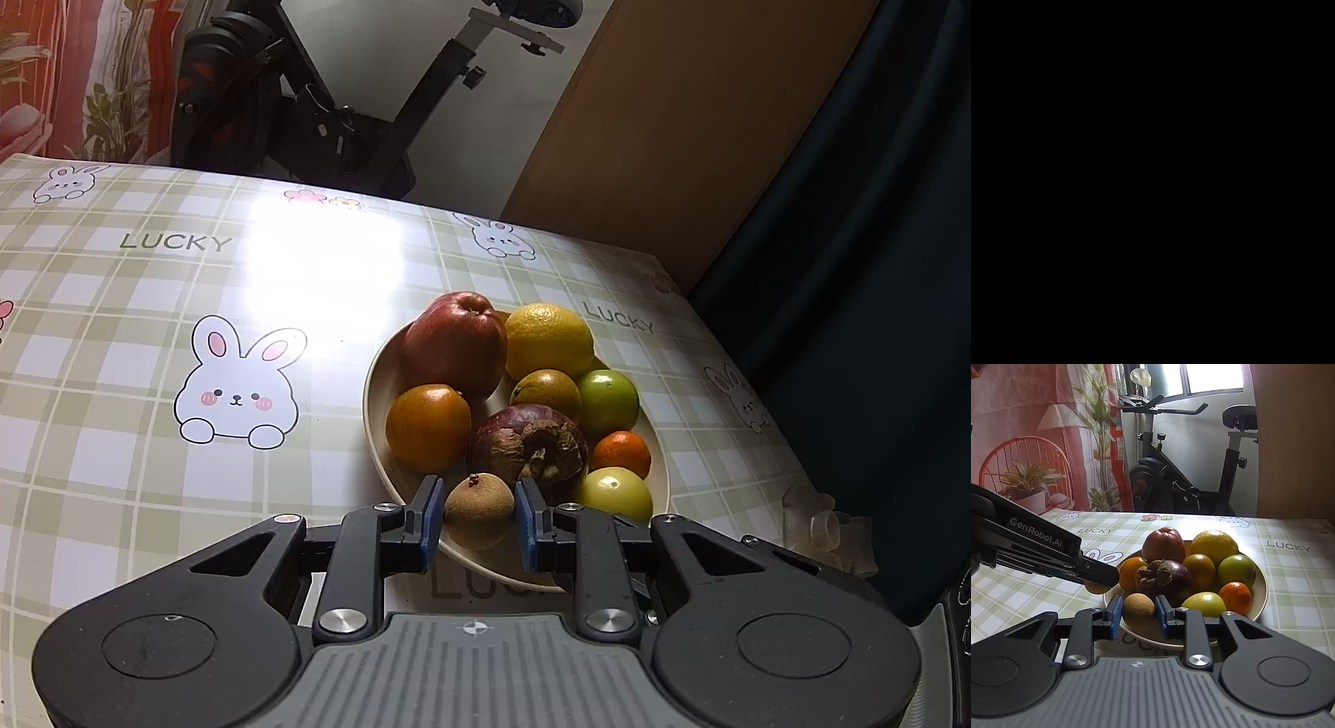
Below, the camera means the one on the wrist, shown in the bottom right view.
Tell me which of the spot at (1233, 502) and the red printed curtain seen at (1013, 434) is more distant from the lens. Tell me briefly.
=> The spot at (1233, 502), it's more distant.
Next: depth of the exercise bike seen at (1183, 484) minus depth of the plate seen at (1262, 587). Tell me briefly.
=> About 756 millimeters further away.
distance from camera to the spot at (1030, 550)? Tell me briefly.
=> I'd say 96 millimeters.
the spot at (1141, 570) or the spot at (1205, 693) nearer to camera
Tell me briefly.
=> That's the spot at (1205, 693).
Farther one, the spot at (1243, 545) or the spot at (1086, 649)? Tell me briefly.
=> I'd go with the spot at (1243, 545).
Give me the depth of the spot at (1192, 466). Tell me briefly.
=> The spot at (1192, 466) sits about 1370 millimeters away.
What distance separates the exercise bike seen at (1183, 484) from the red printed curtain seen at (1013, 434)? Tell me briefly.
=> Close to 791 millimeters.
